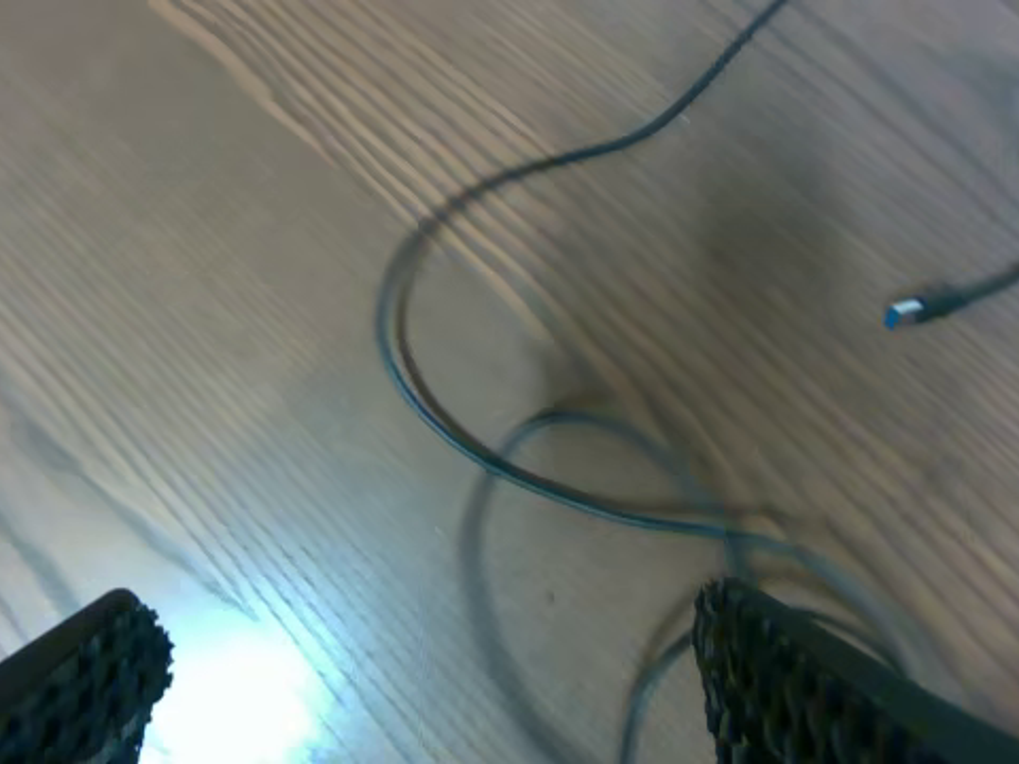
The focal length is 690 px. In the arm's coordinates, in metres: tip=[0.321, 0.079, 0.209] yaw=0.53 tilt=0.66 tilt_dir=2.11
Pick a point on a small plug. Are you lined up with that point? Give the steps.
Small plug: at (935, 304)
Where the gripper would land if lowered vertically: (422, 558)
Error right in the picture: about 0.237 m
Error up in the picture: about 0.117 m
Picture right, in the arm's axes = (cos(yaw), sin(yaw)) = (cos(0.53), sin(0.53)) = (0.863, 0.506)
Picture up, in the arm's axes = (-sin(yaw), cos(yaw)) = (-0.506, 0.863)
Move = error right * picture right + error up * picture up = 0.237 * (0.863, 0.506) + 0.117 * (-0.506, 0.863) = (0.145, 0.221) m
Goal = tip + move = (0.321, 0.079) + (0.145, 0.221) = (0.466, 0.300) m
Length of the move = sqrt(0.145^2 + 0.221^2) = 0.264 m
Lined up (within 0.02 m)? 0.264 >= 0.02, so no
